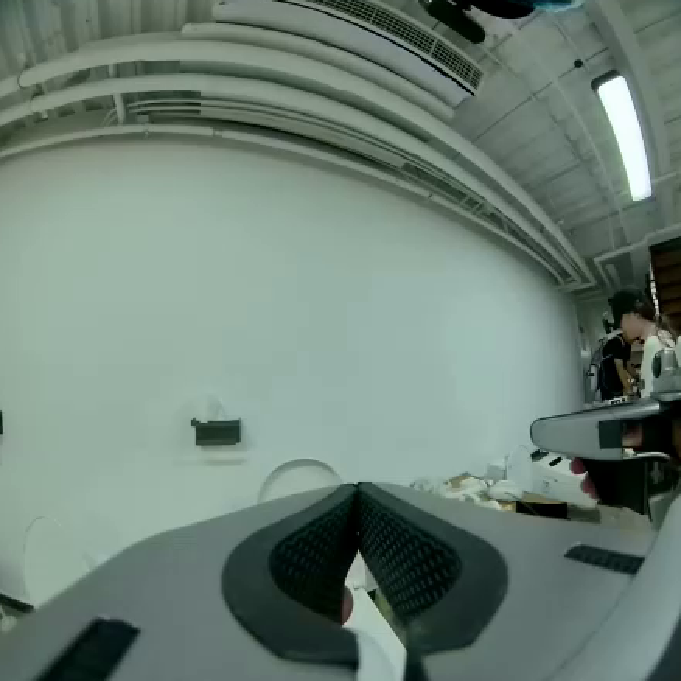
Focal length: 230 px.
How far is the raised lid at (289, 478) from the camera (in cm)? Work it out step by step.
Physical size ≈ 25.5 cm
Edges: (261, 484), (335, 470)
Size in the image = sqrt((335 - 261)^2 + (484 - 470)^2) = 75 px
Depth = focal length * physical size / size in the image = 230 * 25.5 / 75 = 78.2 cm
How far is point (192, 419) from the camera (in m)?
0.752
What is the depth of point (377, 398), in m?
1.073
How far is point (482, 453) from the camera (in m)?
1.382
